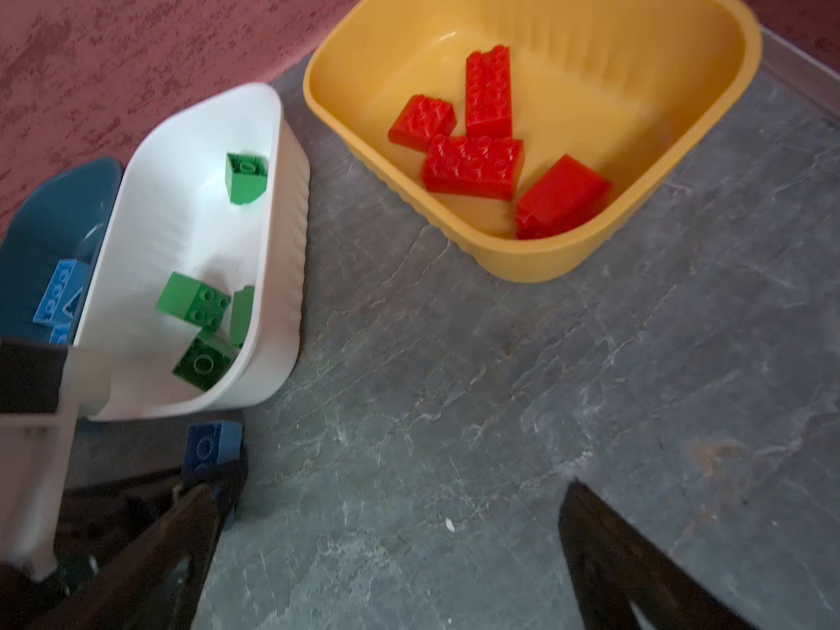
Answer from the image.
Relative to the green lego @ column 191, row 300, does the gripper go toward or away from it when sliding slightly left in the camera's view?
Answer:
toward
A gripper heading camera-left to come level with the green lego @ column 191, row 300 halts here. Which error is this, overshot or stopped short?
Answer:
stopped short
